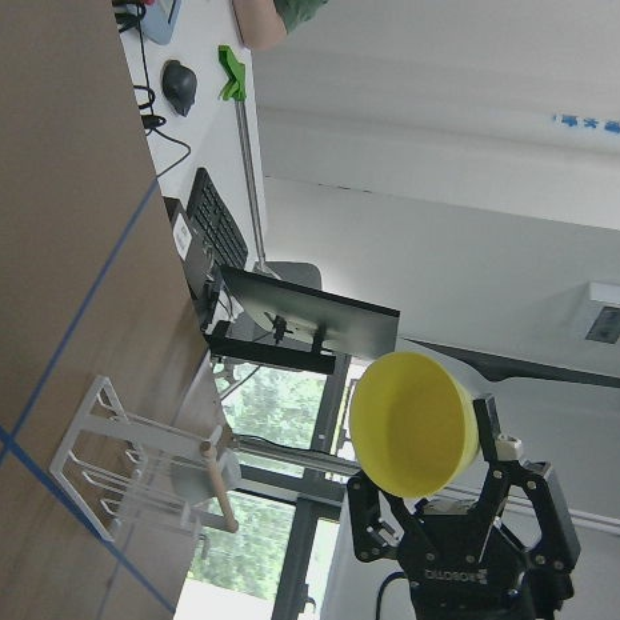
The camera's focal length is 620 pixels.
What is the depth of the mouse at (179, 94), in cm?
107.3
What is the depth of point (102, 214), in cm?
69.2
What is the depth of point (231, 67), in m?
1.341
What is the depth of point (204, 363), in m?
1.033
